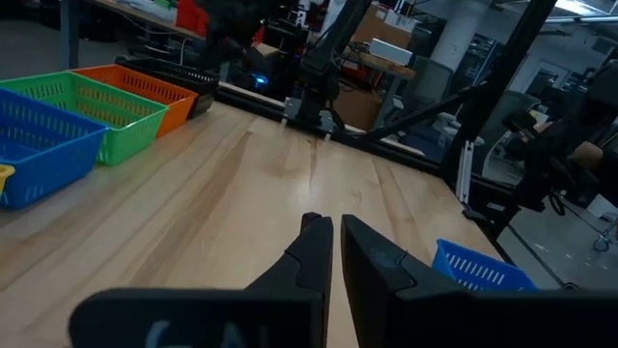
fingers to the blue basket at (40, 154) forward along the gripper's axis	166 millimetres
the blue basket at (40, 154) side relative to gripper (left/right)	Left
